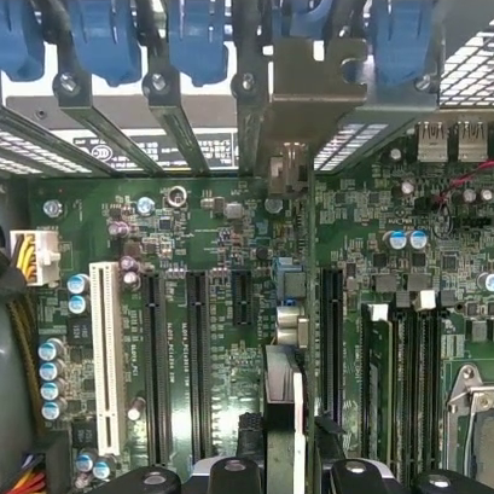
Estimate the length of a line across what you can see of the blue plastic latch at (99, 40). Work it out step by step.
Physical size ≈ 1.2 cm
Edge pixels: (74, 46), (134, 34)
Size in the image = √((134 − 74)² + (46 − 34)²) = 61 px
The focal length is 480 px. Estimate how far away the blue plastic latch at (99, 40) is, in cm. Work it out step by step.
Depth = focal length × physical size ÷ size in the image = 480 × 1.2 ÷ 61 = 9.4 cm
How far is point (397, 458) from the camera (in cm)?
22.9
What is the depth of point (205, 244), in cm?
21.9
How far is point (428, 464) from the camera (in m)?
0.230
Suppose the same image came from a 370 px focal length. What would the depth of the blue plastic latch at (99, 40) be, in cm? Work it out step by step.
Depth = focal length × physical size ÷ size in the image = 370 × 1.2 ÷ 61 = 7.3 cm
